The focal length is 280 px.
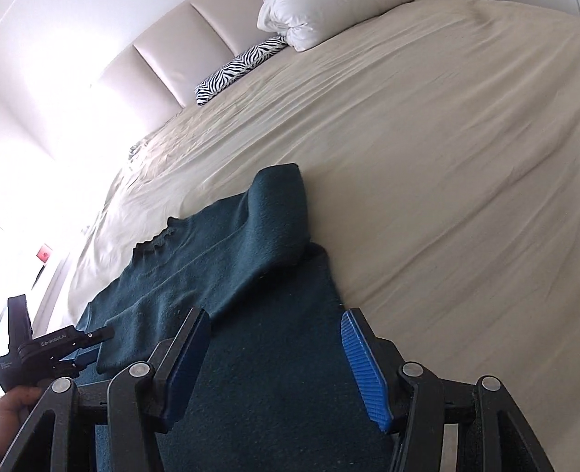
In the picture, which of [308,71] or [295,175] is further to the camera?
[308,71]

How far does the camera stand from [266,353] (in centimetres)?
22.6

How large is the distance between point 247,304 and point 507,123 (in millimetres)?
345

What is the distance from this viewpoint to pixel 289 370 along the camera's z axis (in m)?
0.20

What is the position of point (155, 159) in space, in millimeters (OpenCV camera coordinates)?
(-577, -334, 1112)

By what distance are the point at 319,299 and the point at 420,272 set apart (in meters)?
0.09

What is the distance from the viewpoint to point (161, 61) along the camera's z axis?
56.18 inches

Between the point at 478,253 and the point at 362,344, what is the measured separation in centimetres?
14.6

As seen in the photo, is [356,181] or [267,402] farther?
[356,181]

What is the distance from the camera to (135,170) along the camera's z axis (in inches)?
49.11

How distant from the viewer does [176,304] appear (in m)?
0.33

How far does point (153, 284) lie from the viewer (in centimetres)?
40.5

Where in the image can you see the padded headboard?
[173, 51]

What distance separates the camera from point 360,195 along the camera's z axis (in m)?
0.29

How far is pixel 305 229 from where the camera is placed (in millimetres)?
286

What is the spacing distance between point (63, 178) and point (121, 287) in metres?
2.08

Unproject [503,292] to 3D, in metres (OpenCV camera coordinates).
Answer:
(0.142, 0.037, 0.149)

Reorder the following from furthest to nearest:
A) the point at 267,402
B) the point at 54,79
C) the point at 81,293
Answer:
the point at 54,79 > the point at 81,293 > the point at 267,402
